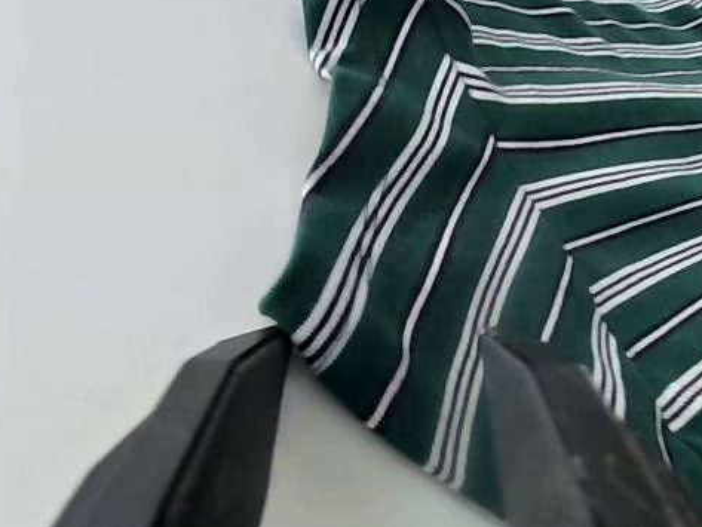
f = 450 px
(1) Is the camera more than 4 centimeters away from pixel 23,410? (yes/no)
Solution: yes
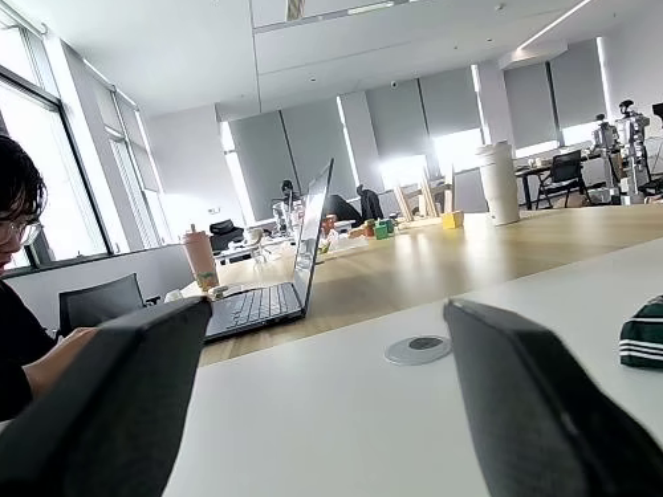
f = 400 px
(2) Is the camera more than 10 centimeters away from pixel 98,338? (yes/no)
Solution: no
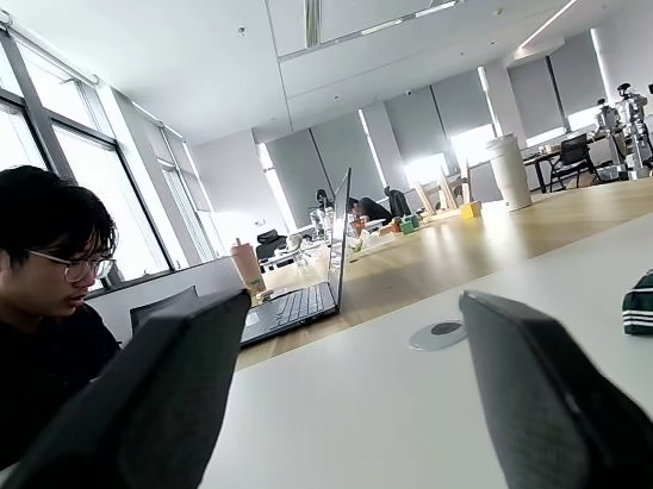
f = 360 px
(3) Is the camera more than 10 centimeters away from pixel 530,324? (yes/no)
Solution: no
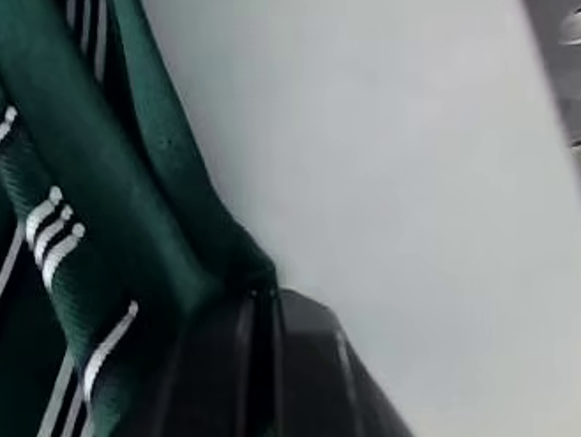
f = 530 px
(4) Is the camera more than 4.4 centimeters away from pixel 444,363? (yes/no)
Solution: yes
